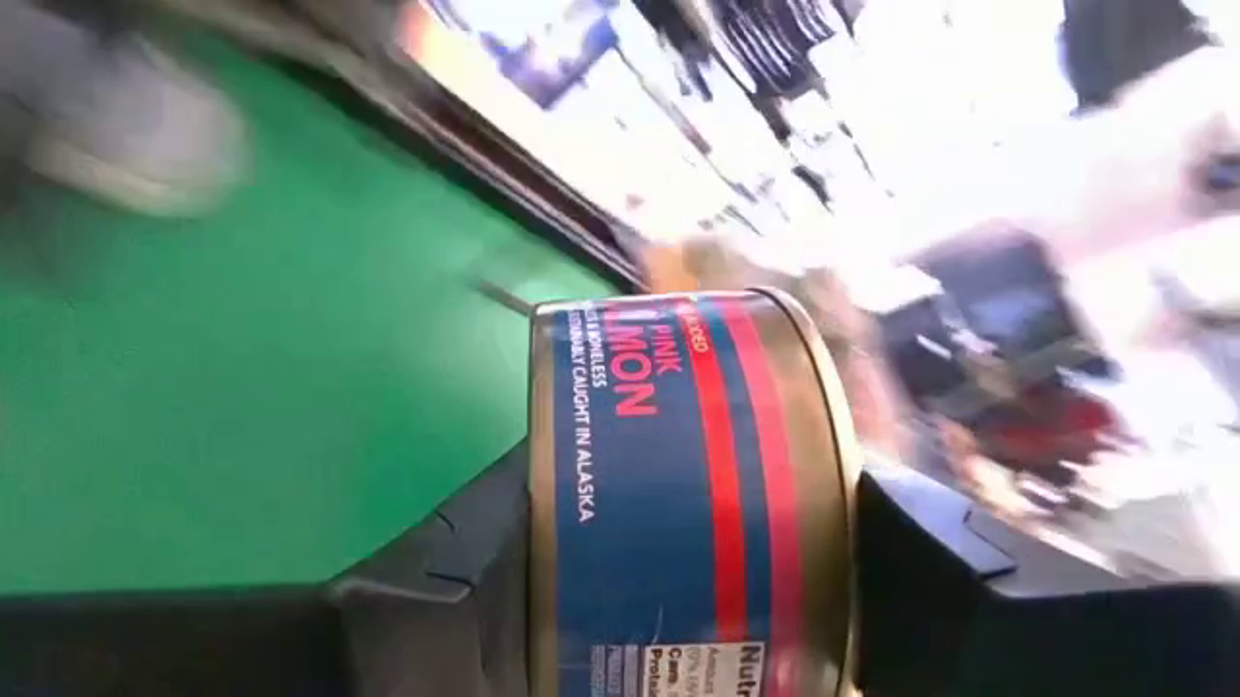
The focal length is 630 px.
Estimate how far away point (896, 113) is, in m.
3.130
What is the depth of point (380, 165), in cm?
40.5
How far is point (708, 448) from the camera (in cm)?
8.4
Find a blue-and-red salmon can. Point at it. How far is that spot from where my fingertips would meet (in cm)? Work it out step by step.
Where the fingertips would meet: at (693, 455), depth ≈ 10.9 cm
Blue-and-red salmon can: at (677, 483), depth ≈ 8.2 cm
Ahead = object depth − fingertip depth = 8.2 − 10.9 = -2.7 cm
Right of the fingertips ≈ -0.5 cm
Down from the fingertips ≈ -0.1 cm
Total distance = √(ahead² + right² + down²) = √((-2.7)² + (-0.5)² + (-0.1)²) = 2.7 cm
